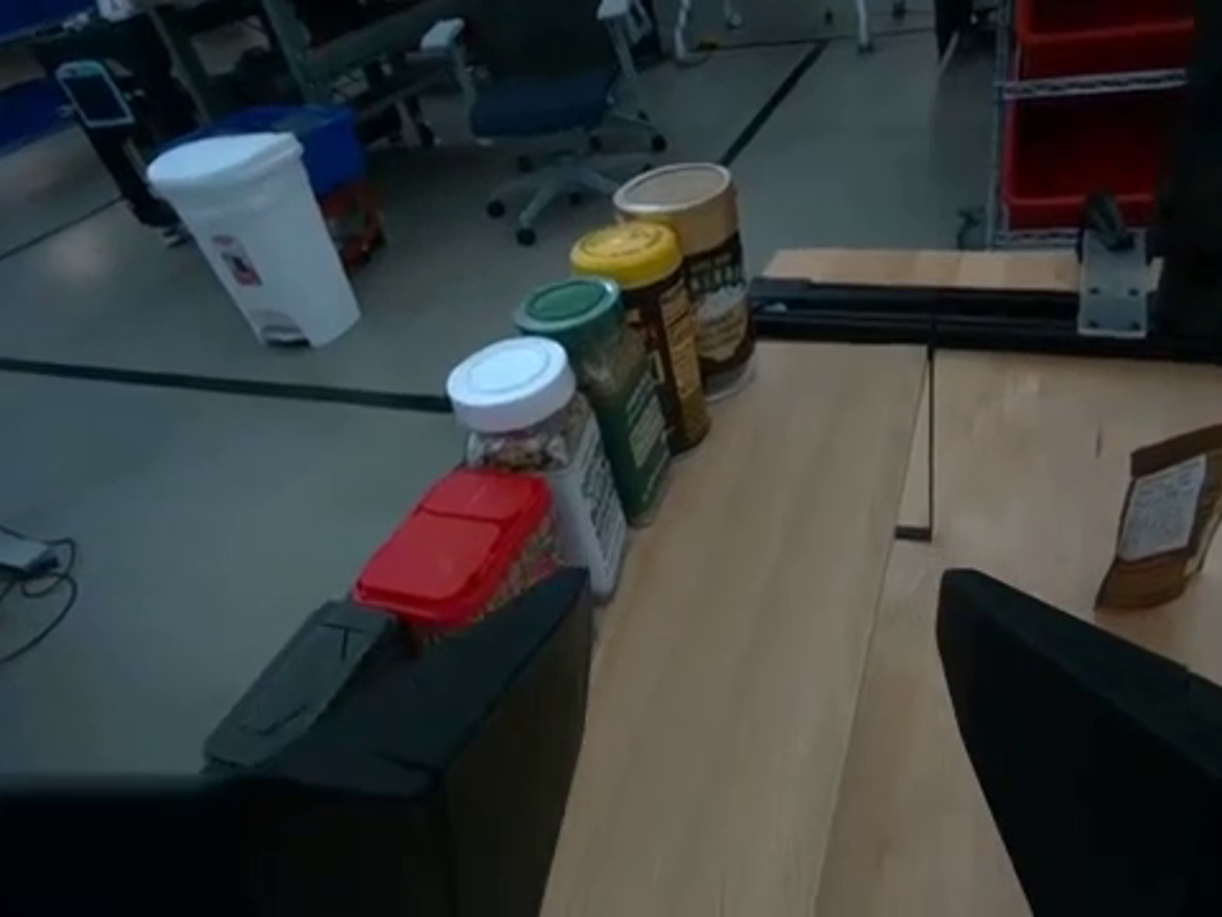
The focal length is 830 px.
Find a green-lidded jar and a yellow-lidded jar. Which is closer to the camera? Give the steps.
Green-lidded jar: pixel (571, 314), depth ~ 32.0 cm
Yellow-lidded jar: pixel (627, 253), depth ~ 36.3 cm
Compare the depths: 32.0 < 36.3
Closer to the camera: green-lidded jar
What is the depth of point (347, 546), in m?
1.873
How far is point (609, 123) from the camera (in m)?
3.603
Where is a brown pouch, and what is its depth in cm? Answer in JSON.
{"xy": [1182, 469], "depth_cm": 40.8}
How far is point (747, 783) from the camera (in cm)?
27.2
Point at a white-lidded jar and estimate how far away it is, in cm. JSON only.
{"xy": [525, 419], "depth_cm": 28.6}
